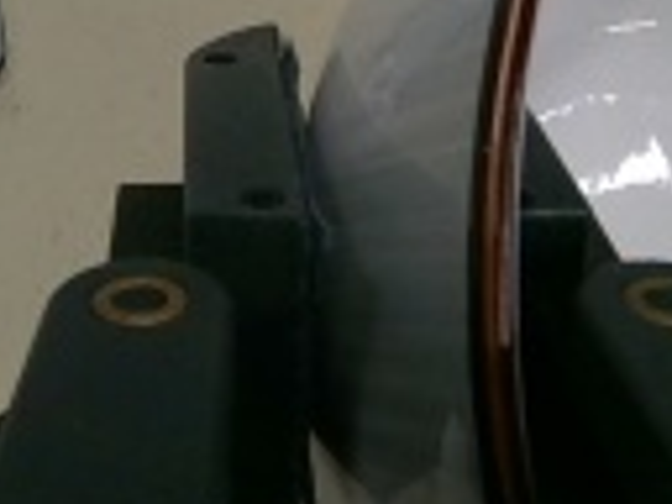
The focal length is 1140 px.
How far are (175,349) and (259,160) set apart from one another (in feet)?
0.07

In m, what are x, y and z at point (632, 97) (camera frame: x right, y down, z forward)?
(0.042, -0.023, 0.166)

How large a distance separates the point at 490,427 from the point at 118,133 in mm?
92

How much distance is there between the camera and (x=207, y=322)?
2.83 inches

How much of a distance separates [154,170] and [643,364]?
0.09 meters

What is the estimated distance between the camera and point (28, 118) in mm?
145

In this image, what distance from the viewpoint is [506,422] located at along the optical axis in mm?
72

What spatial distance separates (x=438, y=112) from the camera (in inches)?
3.08

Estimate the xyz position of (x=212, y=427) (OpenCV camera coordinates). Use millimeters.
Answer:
(-7, 9, 63)

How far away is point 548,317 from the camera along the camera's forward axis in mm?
79

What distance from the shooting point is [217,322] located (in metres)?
0.07

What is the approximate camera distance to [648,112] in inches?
6.57

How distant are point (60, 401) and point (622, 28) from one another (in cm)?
12.2

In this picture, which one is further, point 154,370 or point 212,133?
point 212,133

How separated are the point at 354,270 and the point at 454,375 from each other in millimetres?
14

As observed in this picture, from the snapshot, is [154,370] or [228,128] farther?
[228,128]

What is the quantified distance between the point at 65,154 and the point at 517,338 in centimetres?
8.8

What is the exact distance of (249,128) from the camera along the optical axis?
9.0 centimetres

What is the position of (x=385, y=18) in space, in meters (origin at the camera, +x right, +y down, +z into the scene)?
(0.004, -0.019, 0.090)

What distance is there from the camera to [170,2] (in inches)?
6.30
